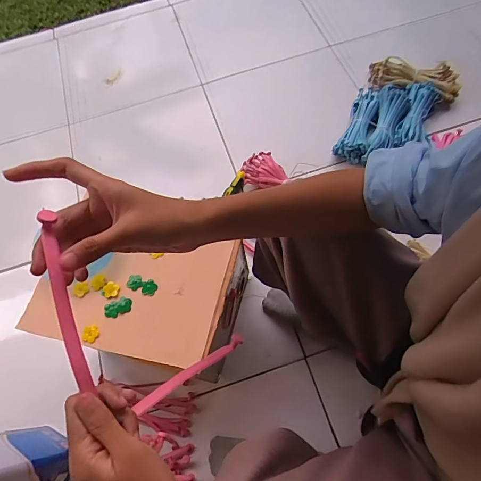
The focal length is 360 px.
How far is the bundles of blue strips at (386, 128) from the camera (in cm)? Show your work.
Opposite edges: (333, 154), (439, 91)
True size ≈ 30.0 cm
Apparent size = √((439 - 333)² + (154 - 91)²) = 123 px
Distance = focal length · true size / apparent size = 360 · 30.0 / 123 = 87.8 cm
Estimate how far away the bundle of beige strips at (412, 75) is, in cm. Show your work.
Opposite edges: (369, 66), (460, 85)
True size ≈ 24.3 cm
Apparent size = √((460 - 369)² + (85 - 66)²) = 93 px
Distance = focal length · true size / apparent size = 360 · 24.3 / 93 = 94.1 cm
